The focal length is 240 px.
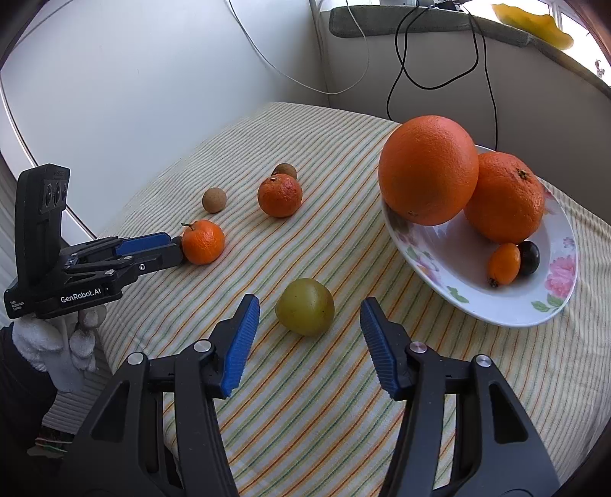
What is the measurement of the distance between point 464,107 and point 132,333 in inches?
23.43

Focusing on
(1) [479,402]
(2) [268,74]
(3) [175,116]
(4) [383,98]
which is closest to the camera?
(1) [479,402]

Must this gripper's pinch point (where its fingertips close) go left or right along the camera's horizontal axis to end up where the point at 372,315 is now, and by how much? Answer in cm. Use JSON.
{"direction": "right", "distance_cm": 2.7}

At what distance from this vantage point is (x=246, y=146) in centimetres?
31.1

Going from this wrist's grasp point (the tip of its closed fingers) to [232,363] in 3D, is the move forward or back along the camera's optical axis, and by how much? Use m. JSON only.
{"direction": "back", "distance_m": 0.056}

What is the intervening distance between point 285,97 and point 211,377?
1.730ft

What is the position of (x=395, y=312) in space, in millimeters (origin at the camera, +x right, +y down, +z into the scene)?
(54, 43, 134)

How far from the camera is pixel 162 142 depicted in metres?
0.31

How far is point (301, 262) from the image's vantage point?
0.558 feet

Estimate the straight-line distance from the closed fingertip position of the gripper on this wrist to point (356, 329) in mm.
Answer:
33

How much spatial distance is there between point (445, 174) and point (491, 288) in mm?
83

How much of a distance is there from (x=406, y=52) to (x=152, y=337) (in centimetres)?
56.9

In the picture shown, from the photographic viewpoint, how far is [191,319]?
153 millimetres

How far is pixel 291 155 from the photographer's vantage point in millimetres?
270

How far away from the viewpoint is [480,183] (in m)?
0.12

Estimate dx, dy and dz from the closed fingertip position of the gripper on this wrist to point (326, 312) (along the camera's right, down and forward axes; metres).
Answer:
(0.009, 0.002, -0.006)

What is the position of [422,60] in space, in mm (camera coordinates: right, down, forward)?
(220, -346, 309)

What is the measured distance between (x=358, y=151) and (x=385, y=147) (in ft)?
0.41

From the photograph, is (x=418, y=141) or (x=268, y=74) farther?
(x=268, y=74)

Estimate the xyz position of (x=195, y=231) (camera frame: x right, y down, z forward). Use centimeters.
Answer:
(-9.0, -0.8, 17.4)

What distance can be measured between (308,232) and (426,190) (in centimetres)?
10.2

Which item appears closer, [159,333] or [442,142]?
[442,142]

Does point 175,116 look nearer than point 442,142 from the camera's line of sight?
No

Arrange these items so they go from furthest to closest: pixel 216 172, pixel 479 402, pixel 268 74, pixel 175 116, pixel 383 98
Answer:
pixel 383 98
pixel 268 74
pixel 175 116
pixel 216 172
pixel 479 402

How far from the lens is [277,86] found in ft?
1.37

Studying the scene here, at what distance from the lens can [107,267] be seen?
0.12m

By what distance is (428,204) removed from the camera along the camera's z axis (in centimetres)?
11.3
